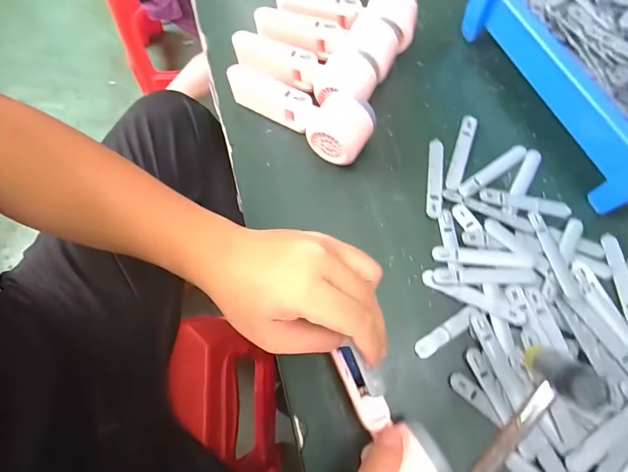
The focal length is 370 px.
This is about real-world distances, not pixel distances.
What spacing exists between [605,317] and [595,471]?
0.131 m

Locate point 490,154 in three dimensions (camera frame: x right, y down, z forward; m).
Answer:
(0.196, -0.091, 0.416)

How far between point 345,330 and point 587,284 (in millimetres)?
268

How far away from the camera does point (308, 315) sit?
0.786 feet

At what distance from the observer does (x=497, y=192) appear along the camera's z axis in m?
0.394

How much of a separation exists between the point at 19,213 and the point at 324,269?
262 mm

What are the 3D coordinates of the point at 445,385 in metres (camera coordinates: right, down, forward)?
(0.118, 0.134, 0.334)

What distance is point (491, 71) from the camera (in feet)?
1.511

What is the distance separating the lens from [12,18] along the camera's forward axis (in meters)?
1.561

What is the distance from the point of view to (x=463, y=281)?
14.22 inches

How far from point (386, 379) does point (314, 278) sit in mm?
153

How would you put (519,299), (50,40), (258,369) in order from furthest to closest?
(50,40)
(258,369)
(519,299)

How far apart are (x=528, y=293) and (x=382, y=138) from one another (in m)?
0.219

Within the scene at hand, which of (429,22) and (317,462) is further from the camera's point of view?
(429,22)

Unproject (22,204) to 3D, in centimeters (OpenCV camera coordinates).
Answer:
(-23.5, -2.6, 30.2)

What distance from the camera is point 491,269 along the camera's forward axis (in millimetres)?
362

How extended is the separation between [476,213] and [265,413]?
28.44 inches

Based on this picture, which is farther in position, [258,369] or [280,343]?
[258,369]

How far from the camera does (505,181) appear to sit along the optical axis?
40.4 cm

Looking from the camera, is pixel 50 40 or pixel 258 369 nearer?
pixel 258 369

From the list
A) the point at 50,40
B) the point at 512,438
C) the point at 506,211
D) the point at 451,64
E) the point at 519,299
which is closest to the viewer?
the point at 512,438

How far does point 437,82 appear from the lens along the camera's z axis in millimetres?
454

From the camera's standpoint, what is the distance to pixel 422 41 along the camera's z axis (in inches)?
18.64
